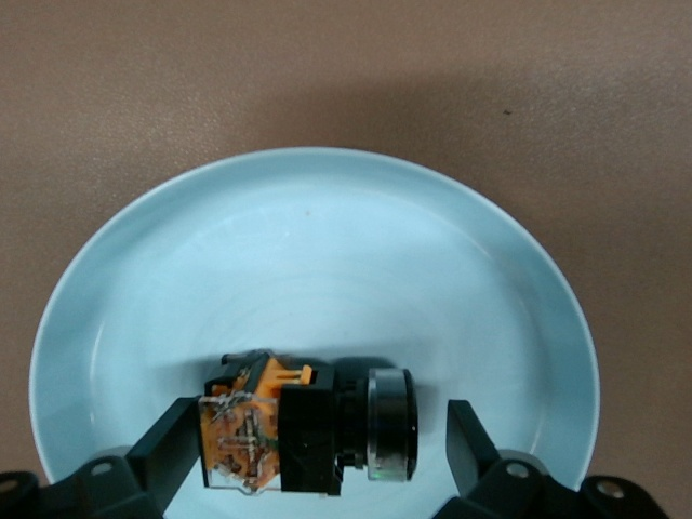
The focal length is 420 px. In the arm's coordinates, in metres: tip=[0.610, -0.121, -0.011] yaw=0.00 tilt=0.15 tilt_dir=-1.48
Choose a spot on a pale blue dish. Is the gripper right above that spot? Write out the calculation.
Pale blue dish: at (323, 216)
Spot straight below the gripper: (323, 422)
Offset right in the picture ≈ 0.004 m
Offset up in the picture ≈ 0.082 m
Picture right, in the arm's axes = (cos(yaw), sin(yaw)) = (cos(0.00), sin(0.00)) = (1.000, 0.000)
Picture up, in the arm's axes = (-sin(yaw), cos(yaw)) = (0.000, 1.000)
Move = offset right × picture right + offset up × picture up = 0.004 × (1.000, 0.000) + 0.082 × (0.000, 1.000) = (0.004, 0.082) m
Target = tip + move = (0.610, -0.121) + (0.004, 0.082) = (0.614, -0.039) m
Length of the move = √(0.004² + 0.082²) = 0.082 m
Lined up (within 0.02 m)? 0.082 ≥ 0.02, so no
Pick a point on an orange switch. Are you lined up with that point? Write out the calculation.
Orange switch: at (308, 427)
Spot straight below the gripper: (323, 422)
Offset right in the picture ≈ -0.002 m
Offset up in the picture ≈ 0.023 m
Picture right, in the arm's axes = (cos(yaw), sin(yaw)) = (cos(0.00), sin(0.00)) = (1.000, 0.000)
Picture up, in the arm's axes = (-sin(yaw), cos(yaw)) = (0.000, 1.000)
Move = offset right × picture right + offset up × picture up = -0.002 × (1.000, 0.000) + 0.023 × (0.000, 1.000) = (-0.002, 0.023) m
Target = tip + move = (0.610, -0.121) + (-0.002, 0.023) = (0.608, -0.098) m
Length of the move = √((-0.002)² + 0.023²) = 0.023 m
Lined up (within 0.02 m)? 0.023 ≥ 0.02, so no
